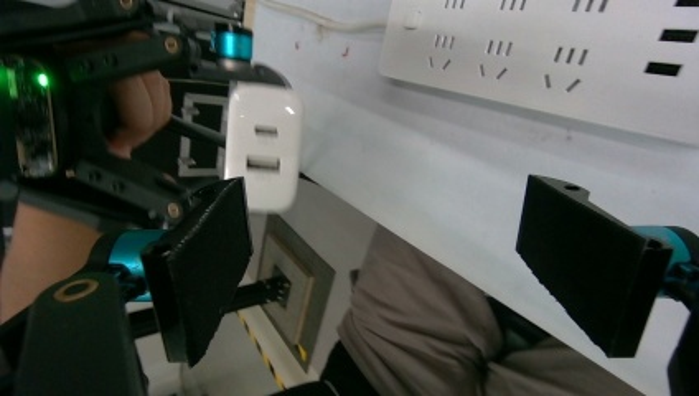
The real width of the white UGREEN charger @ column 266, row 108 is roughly 28 millimeters.
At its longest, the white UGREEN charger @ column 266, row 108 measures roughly 54 millimeters.
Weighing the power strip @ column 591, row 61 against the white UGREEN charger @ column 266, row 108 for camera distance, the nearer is the white UGREEN charger.
